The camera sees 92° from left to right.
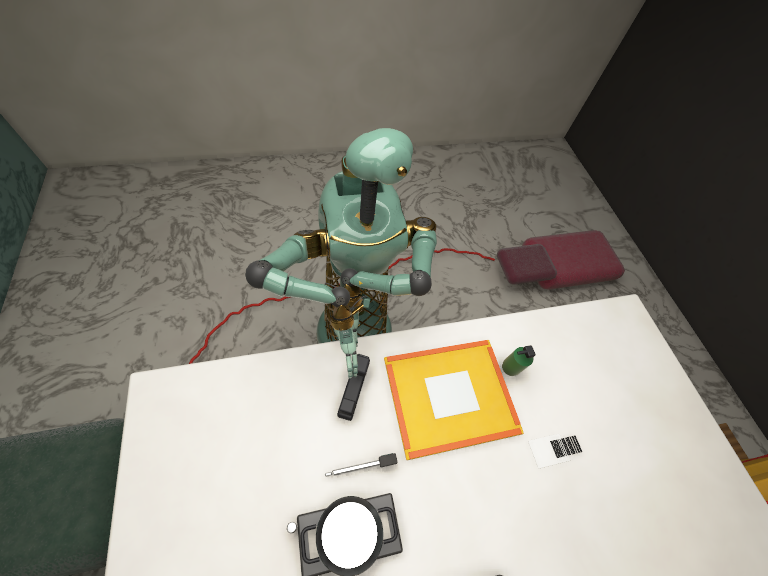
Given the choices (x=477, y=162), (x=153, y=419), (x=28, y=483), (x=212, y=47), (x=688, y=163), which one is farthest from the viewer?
(x=477, y=162)

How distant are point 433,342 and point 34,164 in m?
2.79

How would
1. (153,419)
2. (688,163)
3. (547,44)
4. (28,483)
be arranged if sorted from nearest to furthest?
1. (153,419)
2. (28,483)
3. (688,163)
4. (547,44)

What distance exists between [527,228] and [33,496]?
280.7 centimetres

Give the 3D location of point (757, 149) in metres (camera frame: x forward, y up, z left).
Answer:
(1.896, 0.703, -1.895)

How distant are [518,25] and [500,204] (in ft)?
3.62

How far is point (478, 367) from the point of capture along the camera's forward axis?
4.110 feet

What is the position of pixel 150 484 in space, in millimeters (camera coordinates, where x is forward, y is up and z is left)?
(999, -525, 624)

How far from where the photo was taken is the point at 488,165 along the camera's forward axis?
2.94 metres

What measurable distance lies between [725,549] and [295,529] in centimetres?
120.0

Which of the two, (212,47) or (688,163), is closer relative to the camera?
(212,47)

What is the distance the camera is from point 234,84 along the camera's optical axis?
227.7 centimetres

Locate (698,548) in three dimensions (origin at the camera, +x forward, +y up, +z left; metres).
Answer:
(1.050, -0.732, -0.883)

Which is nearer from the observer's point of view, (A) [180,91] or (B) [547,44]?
(A) [180,91]

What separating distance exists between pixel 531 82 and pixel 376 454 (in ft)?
9.07

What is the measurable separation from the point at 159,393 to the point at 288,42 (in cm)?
200.7

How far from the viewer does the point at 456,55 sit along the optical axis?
7.912ft

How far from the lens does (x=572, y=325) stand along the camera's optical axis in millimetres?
1382

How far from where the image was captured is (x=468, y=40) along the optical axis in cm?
234.5

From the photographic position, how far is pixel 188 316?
80.97 inches

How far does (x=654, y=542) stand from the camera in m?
1.05

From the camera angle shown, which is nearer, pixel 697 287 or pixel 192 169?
pixel 697 287

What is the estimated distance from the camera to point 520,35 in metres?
2.39
